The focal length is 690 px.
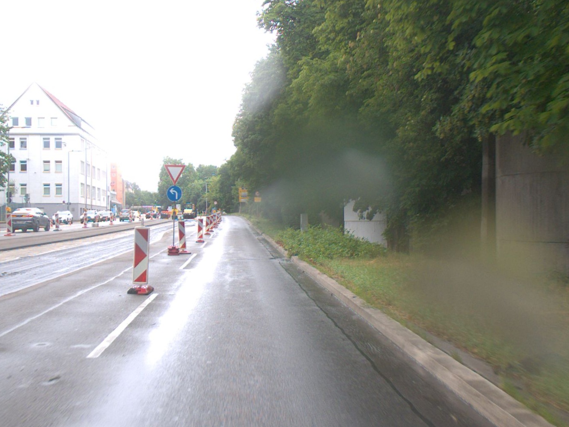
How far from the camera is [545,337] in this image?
24.8 ft

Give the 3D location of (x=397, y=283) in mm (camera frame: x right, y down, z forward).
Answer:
(1990, 1179, 12289)

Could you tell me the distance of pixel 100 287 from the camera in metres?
14.1

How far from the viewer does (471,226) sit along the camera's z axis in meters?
22.0

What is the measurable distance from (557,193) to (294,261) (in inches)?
368

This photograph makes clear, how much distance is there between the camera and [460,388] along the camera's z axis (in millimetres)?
6143

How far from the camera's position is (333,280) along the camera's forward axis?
48.5ft

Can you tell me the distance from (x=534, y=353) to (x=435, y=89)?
10399mm

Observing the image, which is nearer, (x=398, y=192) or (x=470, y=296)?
(x=470, y=296)

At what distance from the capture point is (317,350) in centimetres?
786

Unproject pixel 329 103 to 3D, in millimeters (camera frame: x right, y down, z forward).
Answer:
(1654, -3811, 25293)

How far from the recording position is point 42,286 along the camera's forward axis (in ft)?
46.1

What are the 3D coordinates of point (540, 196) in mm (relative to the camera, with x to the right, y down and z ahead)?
(5797, -374, 15950)

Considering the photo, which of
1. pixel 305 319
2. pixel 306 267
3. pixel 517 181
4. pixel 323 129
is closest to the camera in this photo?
pixel 305 319

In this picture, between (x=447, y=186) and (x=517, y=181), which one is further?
(x=447, y=186)

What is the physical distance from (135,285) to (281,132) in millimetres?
33106

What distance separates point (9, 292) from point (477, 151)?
44.7 feet

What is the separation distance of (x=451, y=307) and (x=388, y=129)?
1178 centimetres

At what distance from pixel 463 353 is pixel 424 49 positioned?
5458 millimetres

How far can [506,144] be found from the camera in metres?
17.1

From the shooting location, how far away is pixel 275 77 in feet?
154

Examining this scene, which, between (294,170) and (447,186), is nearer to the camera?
(447,186)

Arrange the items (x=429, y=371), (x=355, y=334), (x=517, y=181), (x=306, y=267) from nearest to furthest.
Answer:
1. (x=429, y=371)
2. (x=355, y=334)
3. (x=517, y=181)
4. (x=306, y=267)
